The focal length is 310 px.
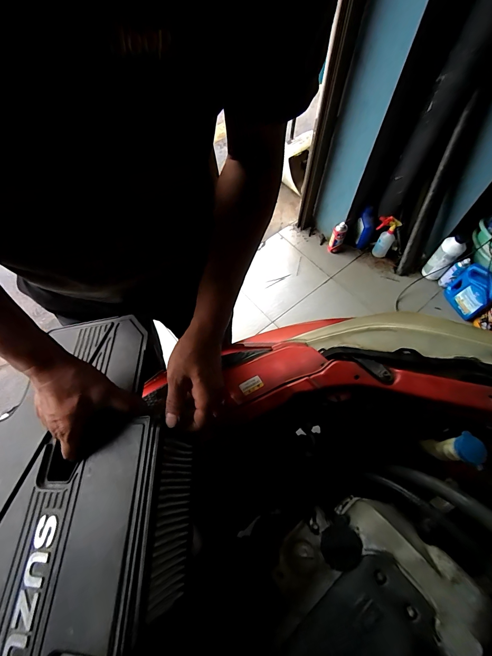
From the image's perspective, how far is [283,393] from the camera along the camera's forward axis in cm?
53.3

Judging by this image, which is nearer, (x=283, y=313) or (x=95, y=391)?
(x=95, y=391)

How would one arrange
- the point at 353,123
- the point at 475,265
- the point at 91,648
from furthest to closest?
1. the point at 475,265
2. the point at 353,123
3. the point at 91,648

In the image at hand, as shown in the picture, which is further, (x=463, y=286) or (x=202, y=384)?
(x=463, y=286)

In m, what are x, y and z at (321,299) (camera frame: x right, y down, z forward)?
(0.363, -0.139, 1.470)

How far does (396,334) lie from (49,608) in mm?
613

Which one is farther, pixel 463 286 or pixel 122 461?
pixel 463 286

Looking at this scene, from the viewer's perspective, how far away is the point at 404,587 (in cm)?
40.0

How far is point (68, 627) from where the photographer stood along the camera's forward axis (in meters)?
0.301

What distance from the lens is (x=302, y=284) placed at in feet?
5.027

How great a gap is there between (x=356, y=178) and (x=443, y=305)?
682 mm

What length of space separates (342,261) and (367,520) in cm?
127.5

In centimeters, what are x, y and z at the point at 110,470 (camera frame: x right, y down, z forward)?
(-16.2, 17.0, 36.2)

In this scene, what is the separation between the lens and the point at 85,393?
0.350m

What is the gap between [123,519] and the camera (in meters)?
0.335

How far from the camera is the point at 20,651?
30.4 centimetres

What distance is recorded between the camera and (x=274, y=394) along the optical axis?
0.536 metres

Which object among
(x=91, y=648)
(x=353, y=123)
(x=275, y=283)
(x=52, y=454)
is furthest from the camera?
(x=275, y=283)

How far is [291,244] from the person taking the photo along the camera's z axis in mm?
1616

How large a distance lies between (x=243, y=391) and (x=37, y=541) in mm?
335

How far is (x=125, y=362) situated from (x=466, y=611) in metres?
0.540

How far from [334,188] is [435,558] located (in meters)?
1.326

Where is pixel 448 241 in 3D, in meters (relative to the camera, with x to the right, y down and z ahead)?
(0.843, -0.359, 1.271)
